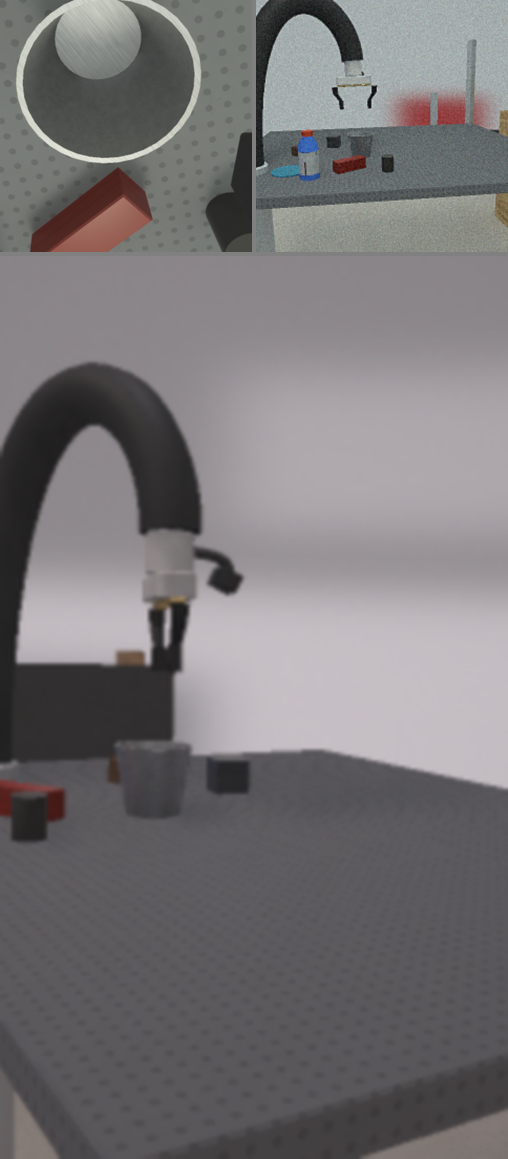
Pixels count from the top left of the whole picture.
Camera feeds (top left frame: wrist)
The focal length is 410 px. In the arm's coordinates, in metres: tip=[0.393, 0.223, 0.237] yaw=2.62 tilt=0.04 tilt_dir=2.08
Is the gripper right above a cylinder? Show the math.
Cylinder: at (232, 225)
Going straight down, the gripper lands at: (72, 17)
Error right in the picture ≈ 0.113 m
Error up in the picture ≈ -0.141 m
Picture right, in the arm's axes = (cos(yaw), sin(yaw)) = (cos(2.62), sin(2.62)) = (-0.867, 0.498)
Picture up, in the arm's axes = (-sin(yaw), cos(yaw)) = (-0.498, -0.867)
Move = error right · picture right + error up · picture up = 0.113 · (-0.867, 0.498) + (-0.141) · (-0.498, -0.867) = (-0.028, 0.179) m
Target = tip + move = (0.393, 0.223) + (-0.028, 0.179) = (0.365, 0.402) m
Distance to move = √((-0.028)² + 0.179²) = 0.181 m
Lined up (within 0.02 m)? 0.181 ≥ 0.02, so no
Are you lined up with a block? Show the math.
Block: at (97, 218)
Going straight down, the gripper lands at: (72, 17)
Error right in the picture ≈ 0.018 m
Error up in the picture ≈ -0.133 m
Picture right, in the arm's axes = (cos(yaw), sin(yaw)) = (cos(2.62), sin(2.62)) = (-0.867, 0.498)
Picture up, in the arm's axes = (-sin(yaw), cos(yaw)) = (-0.498, -0.867)
Move = error right · picture right + error up · picture up = 0.018 · (-0.867, 0.498) + (-0.133) · (-0.498, -0.867) = (0.051, 0.124) m
Target = tip + move = (0.393, 0.223) + (0.051, 0.124) = (0.444, 0.347) m
Distance to move = √(0.051² + 0.124²) = 0.134 m
Lined up (within 0.02 m)? 0.134 ≥ 0.02, so no
